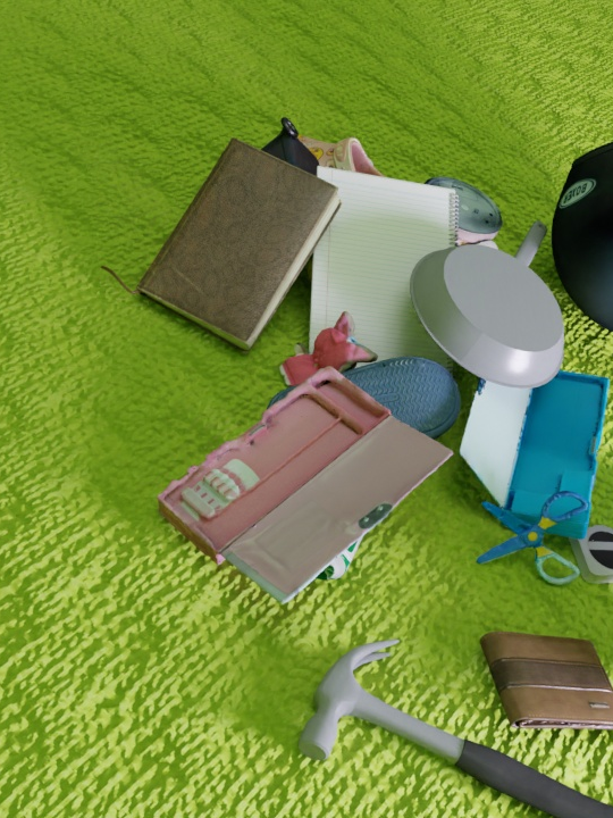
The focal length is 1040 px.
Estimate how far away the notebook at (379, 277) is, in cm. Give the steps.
Edges: (381, 176), (381, 360)
Real span parallel to the image plane ≈ 21.4 cm
Span in pixels = 360 - 176 = 184 px
Distance = focal length · real span / span in pixels = 1040 · 21.4 / 184 = 121.0 cm
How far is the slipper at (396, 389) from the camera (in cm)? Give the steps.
Edges: (352, 367), (438, 437)
Real span parallel to the image plane ≈ 11.7 cm
Span in pixels = √((438 - 352)² + (437 - 367)²) = 111 px
Distance = focal length · real span / span in pixels = 1040 · 11.7 / 111 = 109.6 cm
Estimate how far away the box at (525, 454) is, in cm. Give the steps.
Edges: (561, 370), (562, 537)
Real span parallel to the image plane ≈ 18.5 cm
Span in pixels = √((562 - 561)² + (537 - 370)²) = 167 px
Distance = focal length · real span / span in pixels = 1040 · 18.5 / 167 = 115.2 cm
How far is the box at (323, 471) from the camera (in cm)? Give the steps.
Edges: (213, 558), (388, 410)
Real span parallel to the image plane ≈ 21.6 cm
Span in pixels = √((388 - 213)² + (558 - 410)²) = 229 px
Distance = focal length · real span / span in pixels = 1040 · 21.6 / 229 = 98.1 cm
